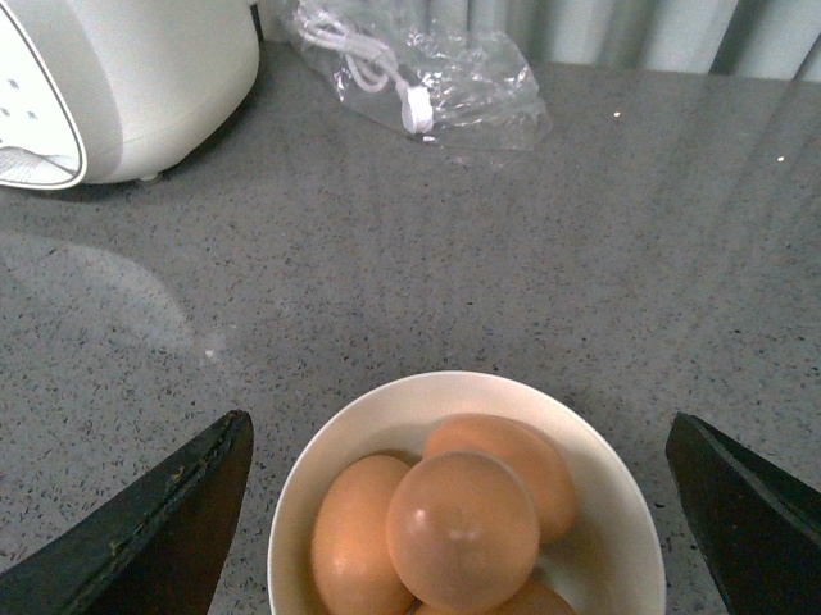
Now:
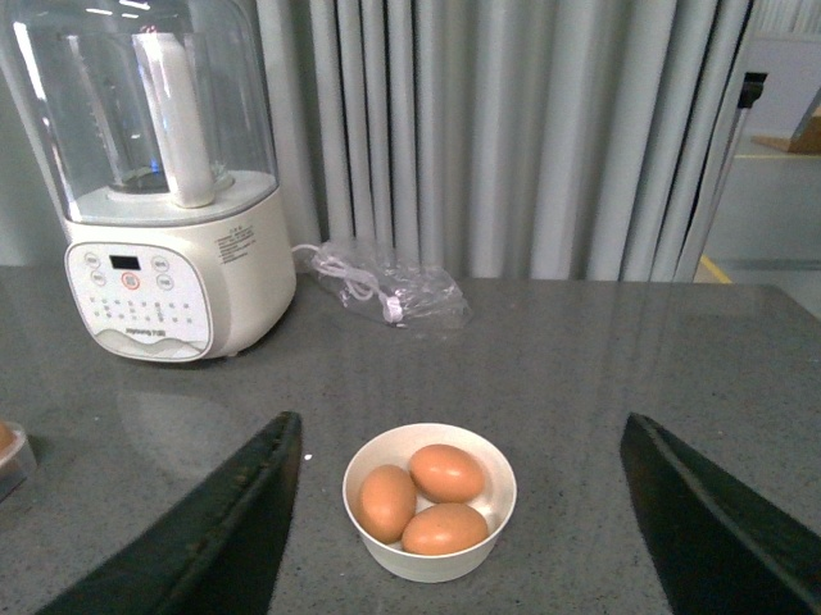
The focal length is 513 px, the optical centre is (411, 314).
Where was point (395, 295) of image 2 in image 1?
[423, 84]
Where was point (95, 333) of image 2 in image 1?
out of view
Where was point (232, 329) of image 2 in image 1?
[126, 141]
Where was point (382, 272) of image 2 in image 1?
[405, 40]
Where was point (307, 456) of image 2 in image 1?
[242, 389]
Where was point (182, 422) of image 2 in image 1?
[43, 301]
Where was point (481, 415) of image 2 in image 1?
[562, 324]
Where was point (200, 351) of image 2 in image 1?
[73, 174]
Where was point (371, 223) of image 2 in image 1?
out of view
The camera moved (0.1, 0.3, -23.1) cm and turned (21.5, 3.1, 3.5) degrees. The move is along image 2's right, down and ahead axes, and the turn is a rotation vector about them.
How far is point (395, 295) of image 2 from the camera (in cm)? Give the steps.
Match in image 1: (423, 84)
Lens distortion: small
Corrected for the turn = (423, 84) rotated by (-21.5, -3.1, -3.5) degrees = (388, 291)
Disparity in x = 388 - 395 = -7 px, too small to triangulate
Estimated depth ~ 63.1 cm
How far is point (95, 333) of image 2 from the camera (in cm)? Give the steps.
Match in image 1: out of view, so can't triangulate
Estimated depth ~ 53.4 cm
